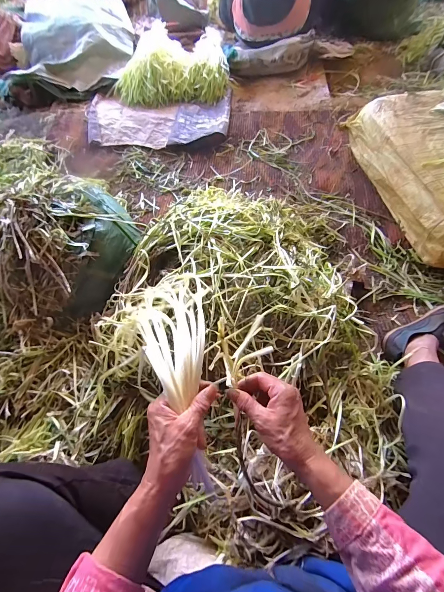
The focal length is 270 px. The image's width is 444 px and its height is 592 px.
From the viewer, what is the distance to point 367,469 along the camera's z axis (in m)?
0.508

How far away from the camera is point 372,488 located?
48.3 cm

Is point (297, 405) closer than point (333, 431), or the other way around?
point (297, 405)

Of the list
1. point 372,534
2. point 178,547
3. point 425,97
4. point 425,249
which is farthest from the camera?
point 425,97

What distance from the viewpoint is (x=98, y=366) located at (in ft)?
2.270

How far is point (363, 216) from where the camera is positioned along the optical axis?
3.194ft

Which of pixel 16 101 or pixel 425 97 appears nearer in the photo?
pixel 425 97

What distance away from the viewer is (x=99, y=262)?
747 mm

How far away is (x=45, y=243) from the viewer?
2.392 ft

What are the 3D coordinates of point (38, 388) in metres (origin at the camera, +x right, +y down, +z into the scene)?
(-0.450, 0.226, 0.672)

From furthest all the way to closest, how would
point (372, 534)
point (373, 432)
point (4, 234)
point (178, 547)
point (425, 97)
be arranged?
point (425, 97) → point (4, 234) → point (373, 432) → point (178, 547) → point (372, 534)

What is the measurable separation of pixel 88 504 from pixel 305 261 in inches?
26.26

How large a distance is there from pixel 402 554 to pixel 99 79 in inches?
83.90

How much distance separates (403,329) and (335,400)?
0.923ft

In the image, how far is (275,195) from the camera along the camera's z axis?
3.489 ft

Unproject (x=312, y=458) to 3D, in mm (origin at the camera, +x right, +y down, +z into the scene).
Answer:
(93, 168, 285)

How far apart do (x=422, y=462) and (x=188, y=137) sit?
135.5 centimetres

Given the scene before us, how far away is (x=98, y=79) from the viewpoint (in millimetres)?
1556

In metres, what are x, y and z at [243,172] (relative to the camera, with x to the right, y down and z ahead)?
(0.088, -0.507, 1.131)

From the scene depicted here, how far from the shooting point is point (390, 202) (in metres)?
0.956

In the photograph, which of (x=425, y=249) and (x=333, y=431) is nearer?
(x=333, y=431)

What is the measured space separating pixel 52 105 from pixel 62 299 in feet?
4.685

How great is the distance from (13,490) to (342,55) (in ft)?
6.830
